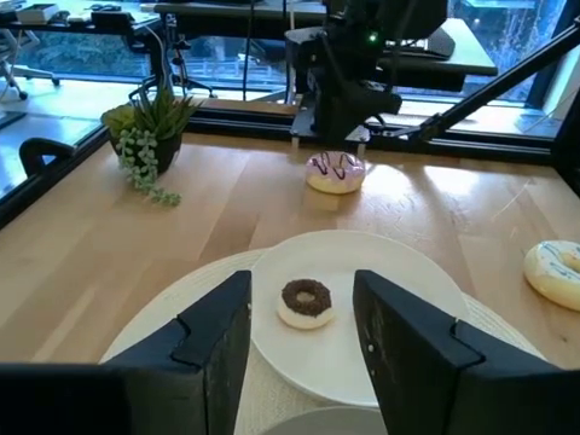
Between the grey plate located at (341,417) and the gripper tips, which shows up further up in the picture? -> the gripper tips
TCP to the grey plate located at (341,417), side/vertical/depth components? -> 3.7 centimetres right; 15.5 centimetres down; 10.3 centimetres forward
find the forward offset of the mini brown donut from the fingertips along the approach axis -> 18.7 centimetres
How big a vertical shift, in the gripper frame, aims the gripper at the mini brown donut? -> 12.9 centimetres down
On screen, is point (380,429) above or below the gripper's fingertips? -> below
